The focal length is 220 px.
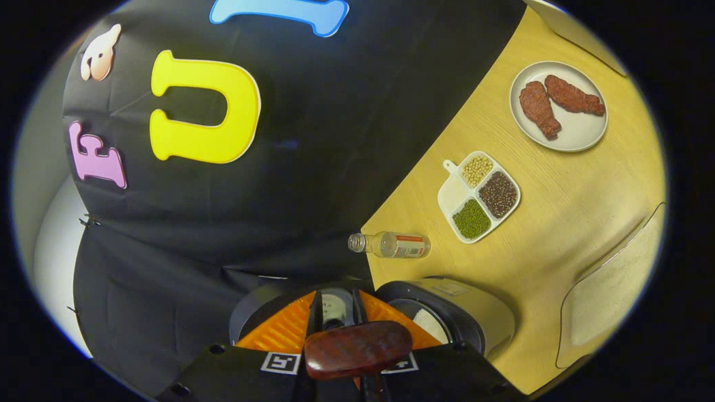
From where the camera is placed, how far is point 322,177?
54.1cm

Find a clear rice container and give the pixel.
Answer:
[612, 286]

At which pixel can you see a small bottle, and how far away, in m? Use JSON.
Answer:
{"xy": [390, 245], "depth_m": 0.412}

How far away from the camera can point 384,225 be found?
64.1cm

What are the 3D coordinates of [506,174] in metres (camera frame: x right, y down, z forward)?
(0.260, -0.051, 0.310)

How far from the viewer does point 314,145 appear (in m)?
0.471

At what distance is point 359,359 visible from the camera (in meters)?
0.053

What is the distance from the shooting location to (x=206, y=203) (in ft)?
1.674

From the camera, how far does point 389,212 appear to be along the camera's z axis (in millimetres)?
631

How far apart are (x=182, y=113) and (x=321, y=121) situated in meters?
0.324

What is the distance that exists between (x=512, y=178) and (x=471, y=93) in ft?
0.894

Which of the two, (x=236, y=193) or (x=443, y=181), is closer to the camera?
(x=443, y=181)

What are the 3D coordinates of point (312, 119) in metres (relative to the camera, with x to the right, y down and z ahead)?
(-0.091, -0.194, 0.425)

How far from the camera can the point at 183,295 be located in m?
0.590

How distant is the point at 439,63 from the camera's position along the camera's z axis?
0.355 meters

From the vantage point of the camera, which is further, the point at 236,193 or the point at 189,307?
the point at 189,307

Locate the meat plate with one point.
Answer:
(574,142)

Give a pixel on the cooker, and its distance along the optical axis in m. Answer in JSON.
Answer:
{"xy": [469, 302], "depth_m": 0.225}

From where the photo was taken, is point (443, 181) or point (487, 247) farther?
point (443, 181)

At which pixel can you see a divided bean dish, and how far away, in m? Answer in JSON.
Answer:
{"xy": [479, 195], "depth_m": 0.364}

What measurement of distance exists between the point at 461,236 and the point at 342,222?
37.7 cm

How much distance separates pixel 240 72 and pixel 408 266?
623 mm
